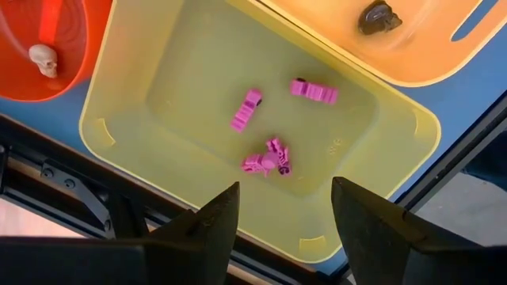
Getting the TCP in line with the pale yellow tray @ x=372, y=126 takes 8.2 centimeters right and 0.1 centimeters up.
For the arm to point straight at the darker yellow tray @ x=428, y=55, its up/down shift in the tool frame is 5.4 centimeters up.
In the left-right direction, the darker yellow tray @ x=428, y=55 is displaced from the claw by 9.2 centimeters right.
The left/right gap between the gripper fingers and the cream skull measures 17.4 centimeters left.
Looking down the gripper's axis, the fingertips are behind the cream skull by 10.8 centimeters.
